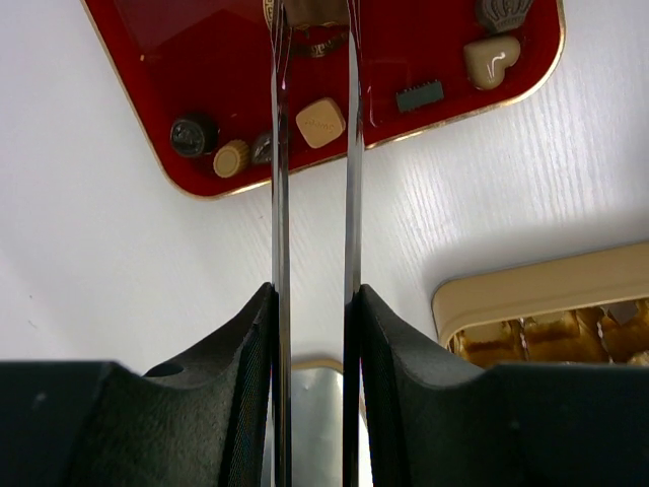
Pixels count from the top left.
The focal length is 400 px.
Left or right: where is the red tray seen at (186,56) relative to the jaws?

left

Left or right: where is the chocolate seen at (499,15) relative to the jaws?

right

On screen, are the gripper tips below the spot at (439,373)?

no

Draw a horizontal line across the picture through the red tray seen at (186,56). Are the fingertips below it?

yes

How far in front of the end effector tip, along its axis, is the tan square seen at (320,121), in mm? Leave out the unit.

125

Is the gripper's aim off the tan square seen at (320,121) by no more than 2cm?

yes

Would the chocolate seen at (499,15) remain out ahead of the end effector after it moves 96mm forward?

yes

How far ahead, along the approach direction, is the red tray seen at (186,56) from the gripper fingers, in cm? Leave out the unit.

16.5

